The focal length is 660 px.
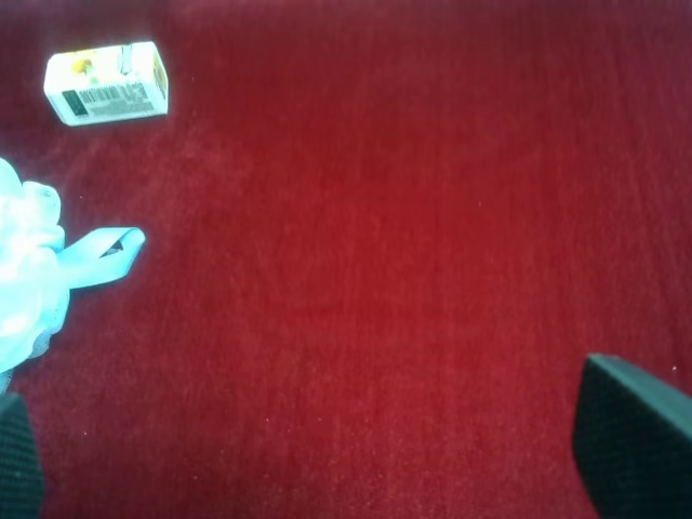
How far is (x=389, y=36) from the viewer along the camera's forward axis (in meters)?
0.557

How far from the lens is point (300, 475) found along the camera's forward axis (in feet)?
1.190

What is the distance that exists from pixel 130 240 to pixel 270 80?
0.182 m

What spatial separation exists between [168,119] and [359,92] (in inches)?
5.93

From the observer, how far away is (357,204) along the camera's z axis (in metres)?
0.462

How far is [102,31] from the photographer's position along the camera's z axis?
1.912 ft

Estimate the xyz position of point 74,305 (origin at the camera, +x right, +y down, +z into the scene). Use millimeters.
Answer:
(-179, 20, 430)

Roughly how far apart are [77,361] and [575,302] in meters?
0.307

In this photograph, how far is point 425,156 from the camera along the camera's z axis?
0.483 metres

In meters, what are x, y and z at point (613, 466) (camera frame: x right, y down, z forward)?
(0.042, 0.031, 0.108)

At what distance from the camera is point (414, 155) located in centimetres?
48.4

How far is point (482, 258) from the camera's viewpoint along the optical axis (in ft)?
1.414

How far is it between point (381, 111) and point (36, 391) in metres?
0.307

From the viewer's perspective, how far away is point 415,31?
558 mm

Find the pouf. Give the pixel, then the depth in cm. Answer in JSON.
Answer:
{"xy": [27, 271], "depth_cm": 36.8}

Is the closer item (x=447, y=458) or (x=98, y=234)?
(x=447, y=458)

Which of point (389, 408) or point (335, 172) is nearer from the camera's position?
point (389, 408)

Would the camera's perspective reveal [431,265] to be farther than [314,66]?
No
